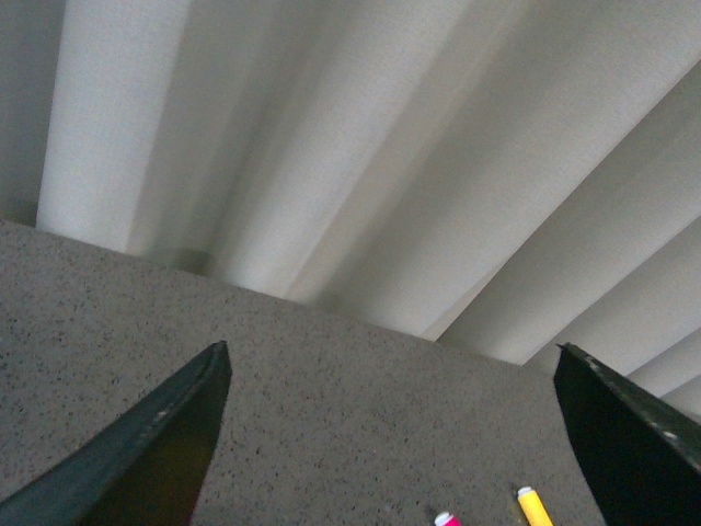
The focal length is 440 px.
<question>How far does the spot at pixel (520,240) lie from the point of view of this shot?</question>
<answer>0.385m</answer>
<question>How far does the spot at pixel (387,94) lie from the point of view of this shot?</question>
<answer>0.291m</answer>
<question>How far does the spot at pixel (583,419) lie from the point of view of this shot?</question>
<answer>0.088m</answer>
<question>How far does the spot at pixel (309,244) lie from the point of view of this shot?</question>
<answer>0.370m</answer>
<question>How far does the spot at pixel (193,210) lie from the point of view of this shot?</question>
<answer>0.379m</answer>
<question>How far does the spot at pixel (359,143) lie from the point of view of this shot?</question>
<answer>0.313m</answer>
